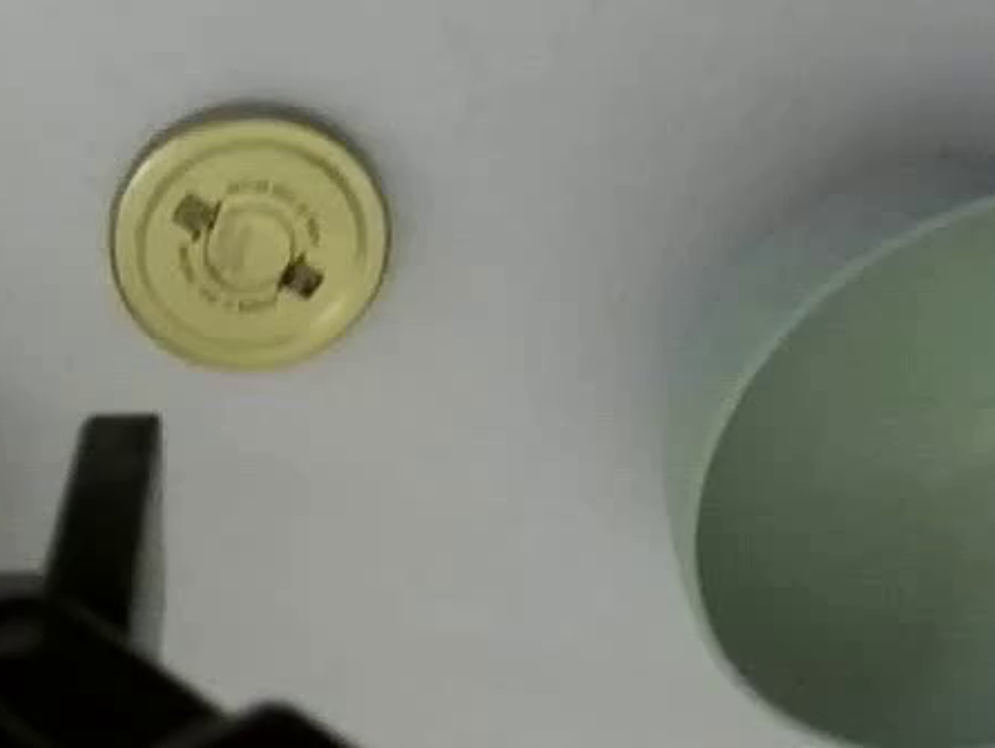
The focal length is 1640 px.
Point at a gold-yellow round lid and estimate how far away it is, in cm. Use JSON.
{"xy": [246, 213], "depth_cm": 38.7}
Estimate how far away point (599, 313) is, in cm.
41.7
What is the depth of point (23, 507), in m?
0.418
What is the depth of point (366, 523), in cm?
43.3
